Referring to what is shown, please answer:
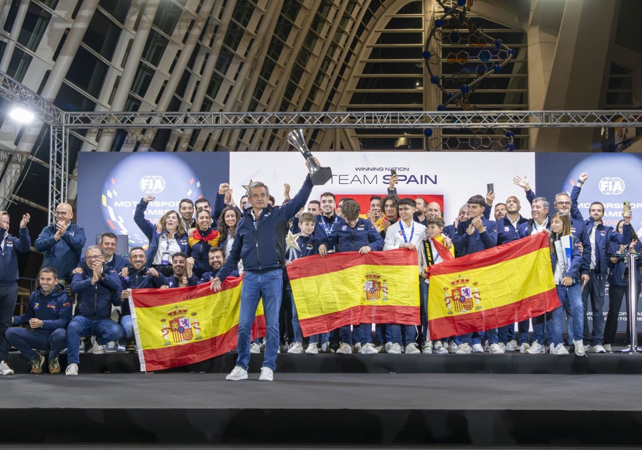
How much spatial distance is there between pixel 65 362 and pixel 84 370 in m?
0.22

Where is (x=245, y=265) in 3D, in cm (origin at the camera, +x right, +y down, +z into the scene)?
(-69, 38, 671)

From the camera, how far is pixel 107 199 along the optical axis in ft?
41.7

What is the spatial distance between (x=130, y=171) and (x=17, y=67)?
303 centimetres

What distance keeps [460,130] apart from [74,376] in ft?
101

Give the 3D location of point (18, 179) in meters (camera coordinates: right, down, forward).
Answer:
(-5.77, -0.86, 13.94)

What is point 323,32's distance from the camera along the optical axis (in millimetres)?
29328

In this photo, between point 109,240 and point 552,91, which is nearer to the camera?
point 109,240

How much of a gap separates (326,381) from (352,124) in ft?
24.2

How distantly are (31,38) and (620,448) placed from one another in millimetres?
12316

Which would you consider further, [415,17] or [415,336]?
[415,17]

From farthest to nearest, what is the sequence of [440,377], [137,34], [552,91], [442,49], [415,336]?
1. [442,49]
2. [552,91]
3. [137,34]
4. [415,336]
5. [440,377]

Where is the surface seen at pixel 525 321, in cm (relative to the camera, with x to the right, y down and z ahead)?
(234, 110, 836)

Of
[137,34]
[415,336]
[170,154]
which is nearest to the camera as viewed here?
[415,336]

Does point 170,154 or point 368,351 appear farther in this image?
point 170,154

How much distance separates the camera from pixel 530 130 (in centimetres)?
2920

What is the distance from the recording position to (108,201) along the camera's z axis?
1270 cm

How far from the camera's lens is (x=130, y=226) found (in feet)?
41.2

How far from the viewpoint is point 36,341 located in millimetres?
7586

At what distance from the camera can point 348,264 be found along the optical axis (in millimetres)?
8055

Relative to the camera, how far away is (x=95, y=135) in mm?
15812

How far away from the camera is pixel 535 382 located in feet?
20.9

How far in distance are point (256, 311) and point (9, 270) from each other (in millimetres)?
2626
